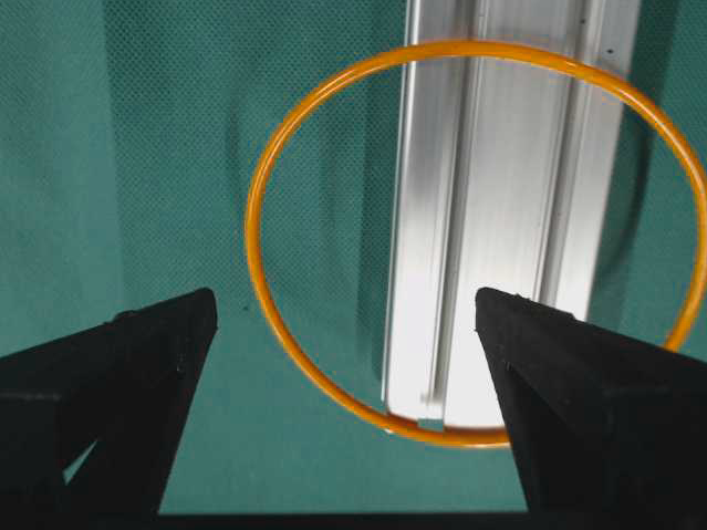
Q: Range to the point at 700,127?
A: 228mm, roughly.
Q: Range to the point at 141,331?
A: 115mm, roughly.
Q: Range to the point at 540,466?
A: 125mm, roughly.
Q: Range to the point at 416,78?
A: 196mm, roughly.
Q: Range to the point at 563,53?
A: 193mm, roughly.
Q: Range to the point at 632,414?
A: 86mm, roughly.
